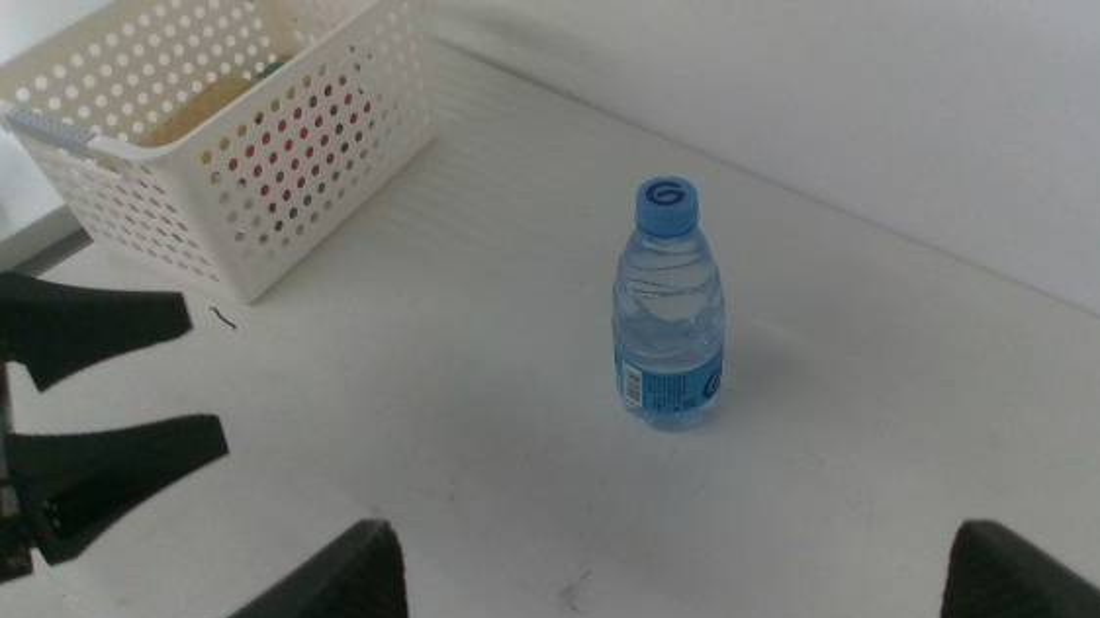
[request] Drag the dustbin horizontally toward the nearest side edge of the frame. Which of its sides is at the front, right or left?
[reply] left
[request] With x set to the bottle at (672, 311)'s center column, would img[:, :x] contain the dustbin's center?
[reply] yes
